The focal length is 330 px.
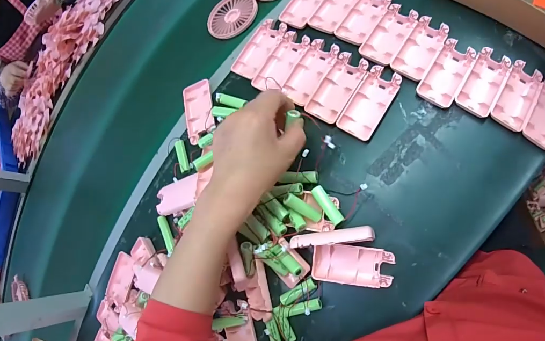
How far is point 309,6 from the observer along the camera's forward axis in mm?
451

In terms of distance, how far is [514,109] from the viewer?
1.053 ft

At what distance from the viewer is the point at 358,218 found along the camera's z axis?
1.230ft

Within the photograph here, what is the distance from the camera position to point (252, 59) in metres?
0.466

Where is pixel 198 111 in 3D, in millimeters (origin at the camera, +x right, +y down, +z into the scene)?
(-113, -89, 486)

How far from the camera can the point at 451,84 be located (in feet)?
1.161

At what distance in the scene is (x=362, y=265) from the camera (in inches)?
14.07

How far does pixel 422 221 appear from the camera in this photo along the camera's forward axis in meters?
0.349

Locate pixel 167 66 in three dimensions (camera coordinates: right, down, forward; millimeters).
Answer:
(-202, -197, 580)

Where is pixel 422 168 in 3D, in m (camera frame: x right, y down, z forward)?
(0.172, -0.005, 0.359)

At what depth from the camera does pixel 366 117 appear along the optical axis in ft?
1.269

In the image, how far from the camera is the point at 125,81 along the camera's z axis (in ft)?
2.057
